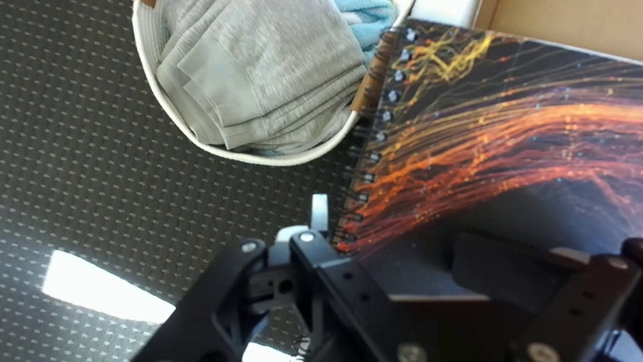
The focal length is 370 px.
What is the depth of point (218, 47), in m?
0.514
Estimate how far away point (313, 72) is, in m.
0.514
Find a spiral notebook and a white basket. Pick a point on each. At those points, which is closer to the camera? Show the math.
Spiral notebook: pixel (501, 152), depth ≈ 13.5 cm
White basket: pixel (150, 40), depth ≈ 52.8 cm
Compare the depths: 13.5 < 52.8
Answer: spiral notebook
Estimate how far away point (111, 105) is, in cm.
80.0
